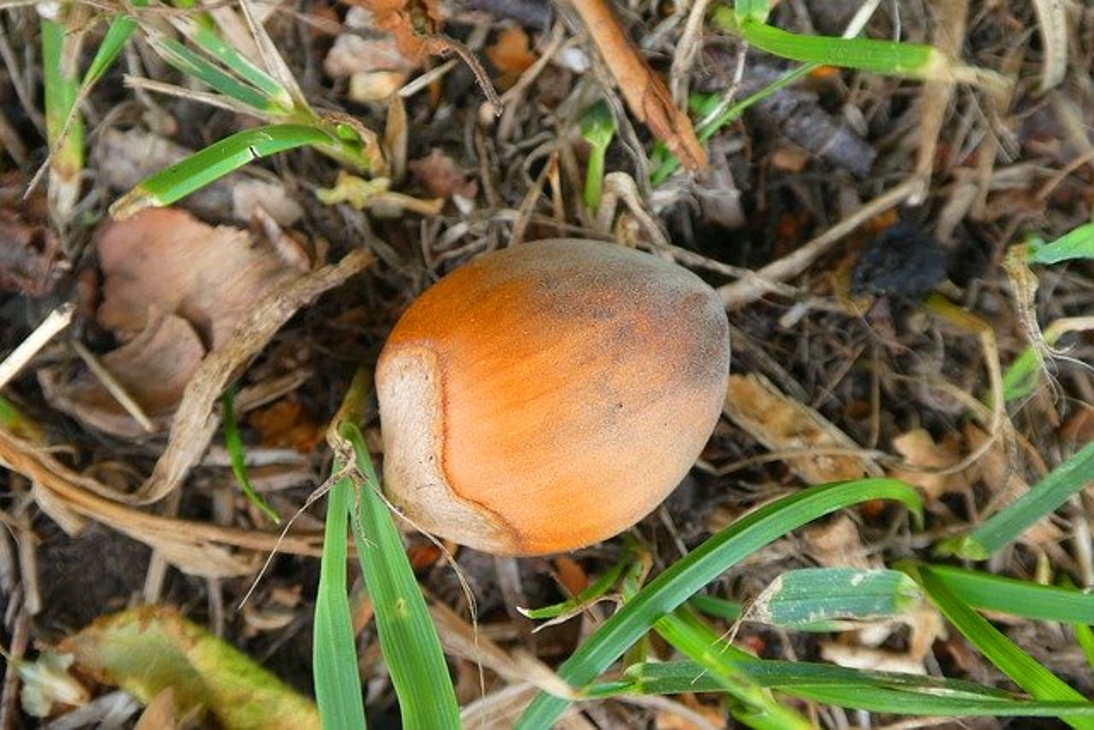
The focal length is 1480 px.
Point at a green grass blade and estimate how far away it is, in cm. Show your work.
Pixel: (216, 164)
Opposite edges: (110, 209), (313, 127)
Span in the image = √((313 - 110)² + (209 - 127)²) = 219 px
Actual span ≈ 1.2 cm
Depth = focal length × actual span / span in the image = 1480 × 1.2 / 219 = 8.1 cm
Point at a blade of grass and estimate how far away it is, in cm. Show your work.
Pixel: (836, 48)
Opposite edges: (715, 24), (951, 70)
Span in the image = √((951 - 715)² + (70 - 24)²) = 240 px
Actual span ≈ 1.4 cm
Depth = focal length × actual span / span in the image = 1480 × 1.4 / 240 = 8.6 cm
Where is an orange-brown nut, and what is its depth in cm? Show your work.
Pixel: (551, 394)
Opposite edges: (387, 476), (722, 308)
Span in the image = √((722 - 387)² + (476 - 308)²) = 375 px
Actual span ≈ 2.1 cm
Depth = focal length × actual span / span in the image = 1480 × 2.1 / 375 = 8.3 cm
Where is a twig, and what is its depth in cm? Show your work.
Pixel: (811, 250)
Opposite edges: (725, 305), (920, 180)
Span in the image = √((920 - 725)² + (305 - 180)²) = 232 px
Actual span ≈ 1.5 cm
Depth = focal length × actual span / span in the image = 1480 × 1.5 / 232 = 9.6 cm
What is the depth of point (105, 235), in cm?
9.3
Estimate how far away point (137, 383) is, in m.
0.093
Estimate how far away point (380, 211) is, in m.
0.096
